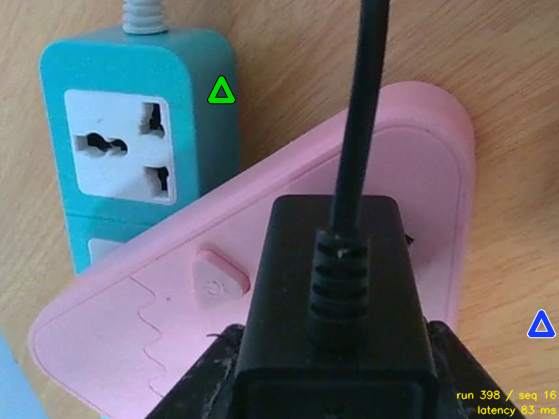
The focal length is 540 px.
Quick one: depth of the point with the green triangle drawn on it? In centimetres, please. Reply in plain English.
15.8 cm.
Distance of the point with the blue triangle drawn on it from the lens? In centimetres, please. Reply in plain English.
Approximately 13.3 cm.
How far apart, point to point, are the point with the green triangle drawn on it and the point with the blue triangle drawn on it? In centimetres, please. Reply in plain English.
Estimated: 10.9 cm.
